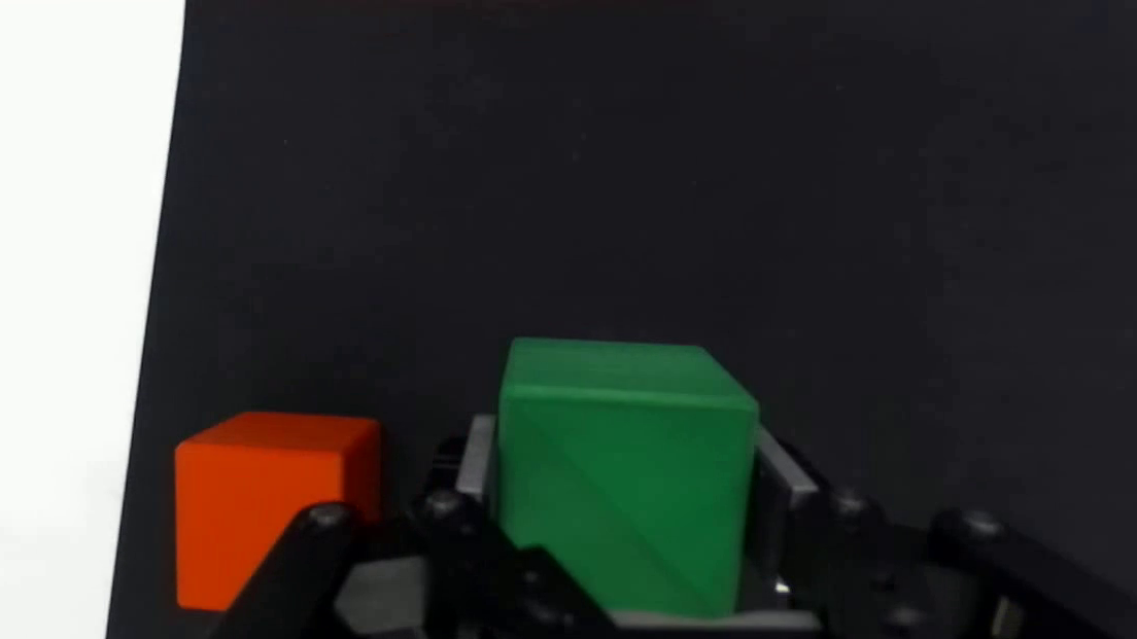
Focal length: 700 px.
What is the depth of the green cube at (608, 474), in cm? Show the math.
Actual span: about 5.2 cm
Edge pixels: (494, 465), (751, 487)
Span in pixels = sqrt((751 - 494)^2 + (487 - 465)^2) = 258 px
Distance from the camera = focal length * actual span / span in pixels = 700 * 5.2 / 258 = 14.1 cm
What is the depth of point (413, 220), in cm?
23.6
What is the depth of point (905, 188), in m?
0.22
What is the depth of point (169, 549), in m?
0.26
